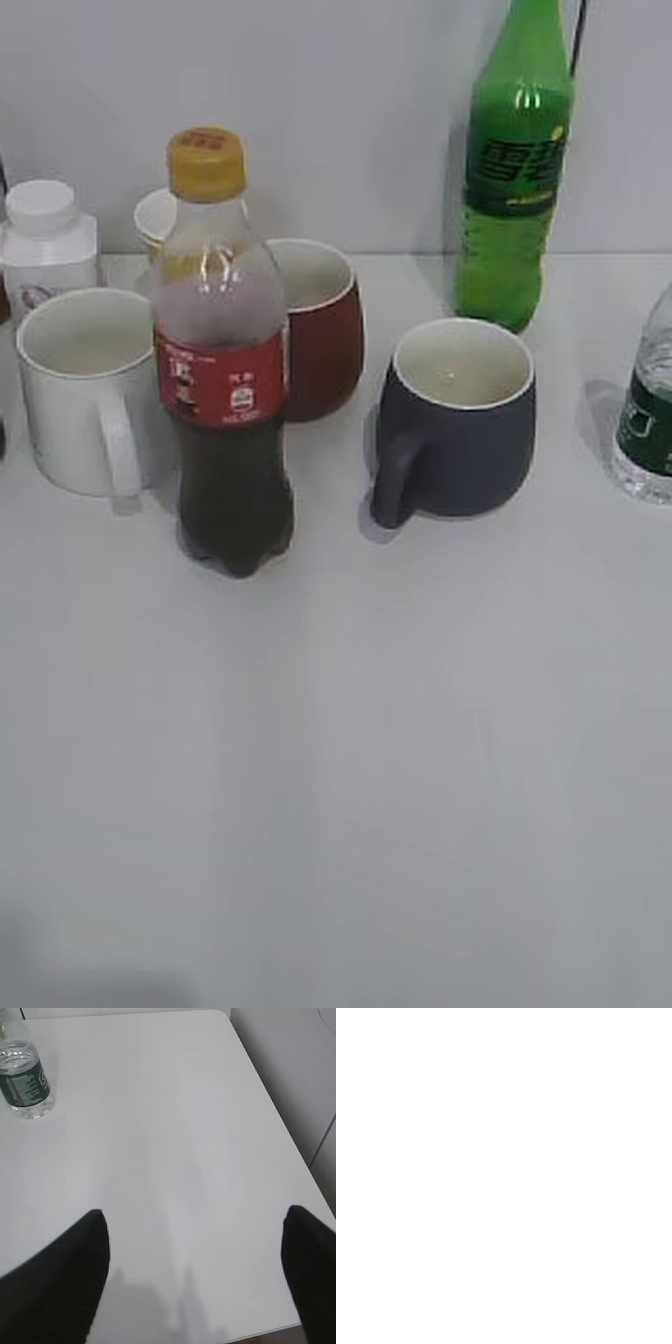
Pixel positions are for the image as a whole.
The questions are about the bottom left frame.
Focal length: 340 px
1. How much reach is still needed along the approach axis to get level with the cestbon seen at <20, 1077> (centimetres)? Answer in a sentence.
The forward offset of the cestbon seen at <20, 1077> from the gripper's fingertips along the gripper's pointing direction is 32.1 centimetres.
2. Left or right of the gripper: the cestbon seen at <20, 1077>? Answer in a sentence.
In this image, the cestbon seen at <20, 1077> sits on the gripper's left.
